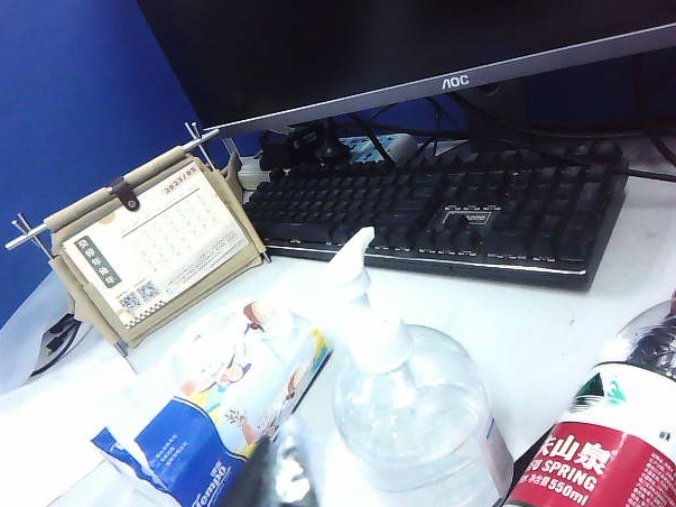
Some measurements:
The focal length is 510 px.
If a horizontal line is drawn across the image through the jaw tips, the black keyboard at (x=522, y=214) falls above it.
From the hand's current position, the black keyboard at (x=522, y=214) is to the right.
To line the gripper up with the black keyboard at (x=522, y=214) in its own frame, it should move 6 in to the right and 4 in down.
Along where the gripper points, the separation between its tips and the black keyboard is 12 in.
